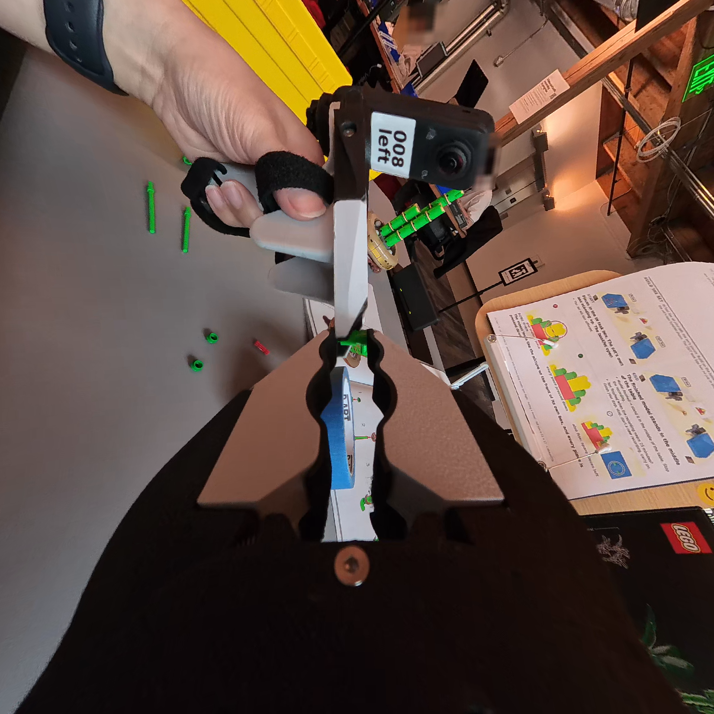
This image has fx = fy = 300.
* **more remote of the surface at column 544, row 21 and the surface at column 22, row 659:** the surface at column 544, row 21
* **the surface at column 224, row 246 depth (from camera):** 27.7 cm
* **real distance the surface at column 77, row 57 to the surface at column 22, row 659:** 27.2 cm
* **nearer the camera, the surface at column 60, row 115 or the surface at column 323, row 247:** the surface at column 323, row 247
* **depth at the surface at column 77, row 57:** 15.4 cm
